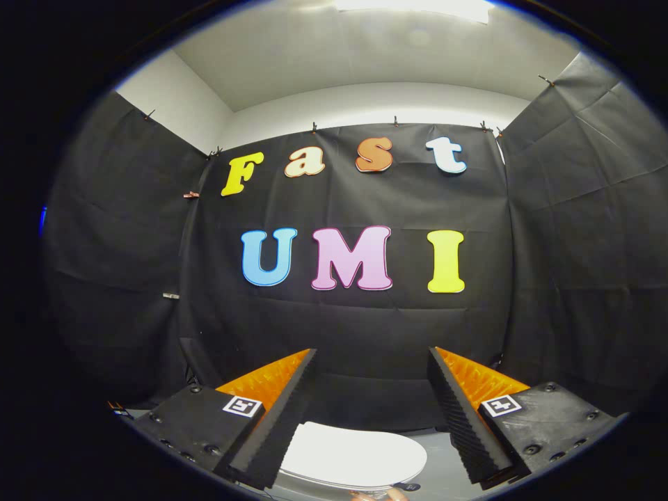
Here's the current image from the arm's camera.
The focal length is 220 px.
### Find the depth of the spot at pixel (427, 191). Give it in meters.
~0.962 m.

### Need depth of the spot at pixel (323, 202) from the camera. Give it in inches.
~43.5 in.

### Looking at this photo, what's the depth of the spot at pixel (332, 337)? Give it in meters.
~0.963 m.

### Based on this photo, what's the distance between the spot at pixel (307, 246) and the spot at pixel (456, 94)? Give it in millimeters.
~1757 mm.

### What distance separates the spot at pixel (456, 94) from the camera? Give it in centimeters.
~114.1 cm.

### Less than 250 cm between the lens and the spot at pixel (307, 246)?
Yep.

